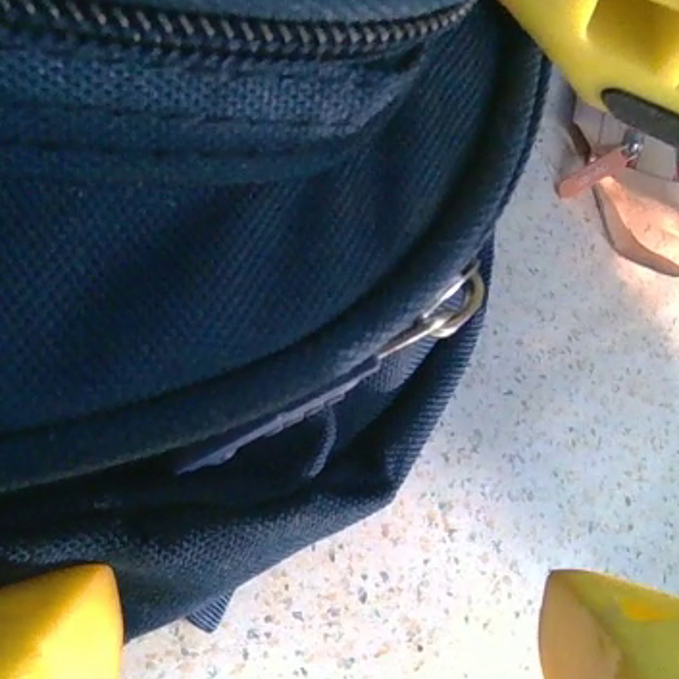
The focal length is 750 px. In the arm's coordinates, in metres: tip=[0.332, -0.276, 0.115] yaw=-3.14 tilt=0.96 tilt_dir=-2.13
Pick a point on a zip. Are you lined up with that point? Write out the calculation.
Zip: pixel (91, 20)
Spot straight below the gripper: (61, 585)
Gap right in the picture ≈ -0.047 m, ignoring height (the point only appears right of the landing spot because of the viewpoint)
Gap up in the picture ≈ 0.044 m
Picture right, in the arm's axes = (cos(yaw), sin(yaw)) = (cos(-3.14), sin(-3.14)) = (-1.000, -0.002)
Picture up, in the arm's axes = (-sin(yaw), cos(yaw)) = (0.002, -1.000)
Move = gap right * picture right + gap up * picture up = -0.047 * (-1.000, -0.002) + 0.044 * (0.002, -1.000) = (0.047, -0.044) m
Target = tip + move = (0.332, -0.276) + (0.047, -0.044) = (0.379, -0.320) m
Length of the move = sqrt(0.047^2 + (-0.044)^2) = 0.064 m
Lined up (within 0.02 m)? 0.064 >= 0.02, so no
